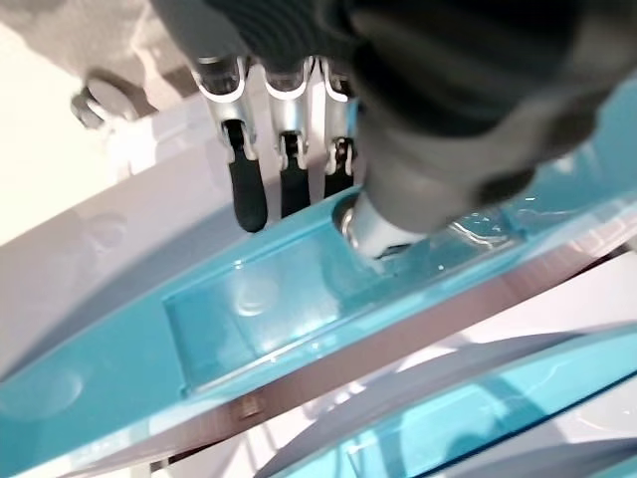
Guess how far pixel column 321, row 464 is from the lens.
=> In this image, the depth of pixel column 321, row 464 is roughly 18.6 centimetres.
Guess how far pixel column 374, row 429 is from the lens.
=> In this image, the depth of pixel column 374, row 429 is roughly 18.8 centimetres.
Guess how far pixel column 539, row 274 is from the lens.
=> In this image, the depth of pixel column 539, row 274 is roughly 21.7 centimetres.
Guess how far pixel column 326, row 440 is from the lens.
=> In this image, the depth of pixel column 326, row 440 is roughly 19.5 centimetres.
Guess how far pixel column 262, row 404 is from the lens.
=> In this image, the depth of pixel column 262, row 404 is roughly 21.4 centimetres.
